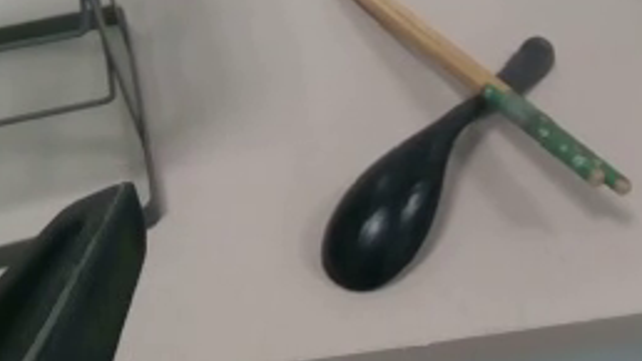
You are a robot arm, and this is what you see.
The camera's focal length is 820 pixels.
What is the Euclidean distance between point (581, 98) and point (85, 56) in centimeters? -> 24.7 cm
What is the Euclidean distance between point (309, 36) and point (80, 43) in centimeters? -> 11.8 cm
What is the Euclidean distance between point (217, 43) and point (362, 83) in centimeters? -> 8.4 cm
